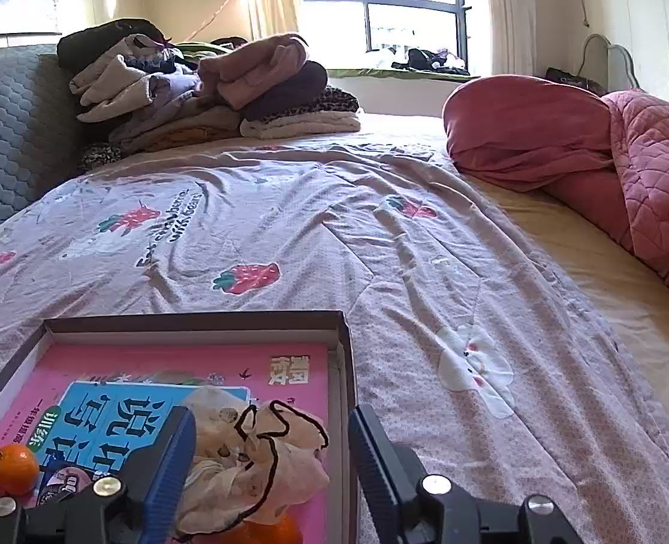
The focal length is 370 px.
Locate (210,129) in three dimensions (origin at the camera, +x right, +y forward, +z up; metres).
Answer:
(-0.392, 1.110, 0.483)

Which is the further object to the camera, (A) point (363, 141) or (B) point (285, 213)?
(A) point (363, 141)

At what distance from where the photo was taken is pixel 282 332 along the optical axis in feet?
0.968

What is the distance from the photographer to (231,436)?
0.152 m

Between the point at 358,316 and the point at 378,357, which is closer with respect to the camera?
the point at 378,357

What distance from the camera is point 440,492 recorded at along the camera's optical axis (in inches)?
2.82

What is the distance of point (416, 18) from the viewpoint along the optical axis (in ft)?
8.965

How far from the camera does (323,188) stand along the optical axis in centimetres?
58.7

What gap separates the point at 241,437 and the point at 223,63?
1.173 metres

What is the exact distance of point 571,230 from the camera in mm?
526

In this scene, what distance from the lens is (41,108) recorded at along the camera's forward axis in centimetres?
85.4

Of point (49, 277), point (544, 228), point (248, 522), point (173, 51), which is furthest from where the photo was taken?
point (173, 51)

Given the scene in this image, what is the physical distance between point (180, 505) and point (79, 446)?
15.1 centimetres

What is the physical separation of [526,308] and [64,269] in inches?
22.69

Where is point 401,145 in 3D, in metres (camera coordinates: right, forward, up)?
(0.182, 0.920, 0.333)

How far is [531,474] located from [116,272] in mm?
474

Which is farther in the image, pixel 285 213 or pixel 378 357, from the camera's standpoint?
pixel 285 213

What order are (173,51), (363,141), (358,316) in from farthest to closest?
(173,51) > (363,141) > (358,316)

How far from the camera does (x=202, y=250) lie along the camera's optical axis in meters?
0.442

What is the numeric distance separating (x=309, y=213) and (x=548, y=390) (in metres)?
0.385

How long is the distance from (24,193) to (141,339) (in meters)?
0.935

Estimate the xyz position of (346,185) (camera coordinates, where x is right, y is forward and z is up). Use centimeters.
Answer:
(2.3, 60.6, 14.5)

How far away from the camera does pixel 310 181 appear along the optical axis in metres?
0.627
